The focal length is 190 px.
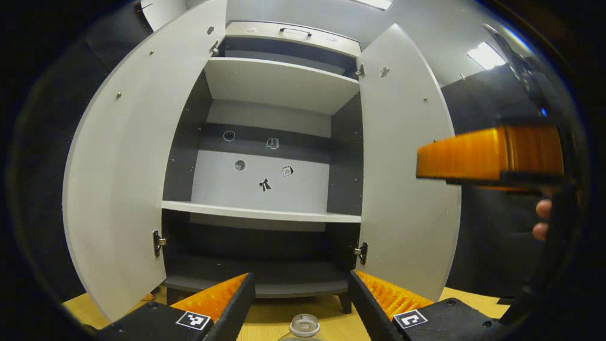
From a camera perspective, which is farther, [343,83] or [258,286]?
[343,83]

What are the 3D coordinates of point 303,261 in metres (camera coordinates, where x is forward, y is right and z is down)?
(0.551, 0.000, 0.335)

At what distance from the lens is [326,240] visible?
1.917 feet

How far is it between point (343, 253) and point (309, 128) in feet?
1.63

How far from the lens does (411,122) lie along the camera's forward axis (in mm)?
304

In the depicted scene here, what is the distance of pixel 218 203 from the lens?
0.58 metres

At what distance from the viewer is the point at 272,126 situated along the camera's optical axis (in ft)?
2.15

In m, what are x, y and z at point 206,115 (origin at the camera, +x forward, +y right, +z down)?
(0.594, -0.343, -0.234)

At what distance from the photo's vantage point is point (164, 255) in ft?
0.92

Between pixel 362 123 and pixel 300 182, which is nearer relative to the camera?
pixel 362 123

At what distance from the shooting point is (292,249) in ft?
1.93

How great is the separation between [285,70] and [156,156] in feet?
1.36

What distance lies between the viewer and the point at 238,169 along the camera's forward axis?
61.1 centimetres

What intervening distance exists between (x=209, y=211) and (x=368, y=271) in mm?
361

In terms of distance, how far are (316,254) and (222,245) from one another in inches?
12.75

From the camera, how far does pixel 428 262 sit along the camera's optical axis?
0.680 ft

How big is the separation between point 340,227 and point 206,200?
447 millimetres

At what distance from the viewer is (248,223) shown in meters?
0.56

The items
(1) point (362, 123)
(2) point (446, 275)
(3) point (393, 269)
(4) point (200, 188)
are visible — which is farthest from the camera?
(4) point (200, 188)

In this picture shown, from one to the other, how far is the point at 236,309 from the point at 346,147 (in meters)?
0.54

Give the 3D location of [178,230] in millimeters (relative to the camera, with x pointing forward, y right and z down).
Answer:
(400, -335, 173)

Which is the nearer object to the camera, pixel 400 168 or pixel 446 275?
pixel 446 275

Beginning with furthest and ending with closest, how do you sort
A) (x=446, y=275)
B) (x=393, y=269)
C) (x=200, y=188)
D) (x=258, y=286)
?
1. (x=200, y=188)
2. (x=258, y=286)
3. (x=393, y=269)
4. (x=446, y=275)
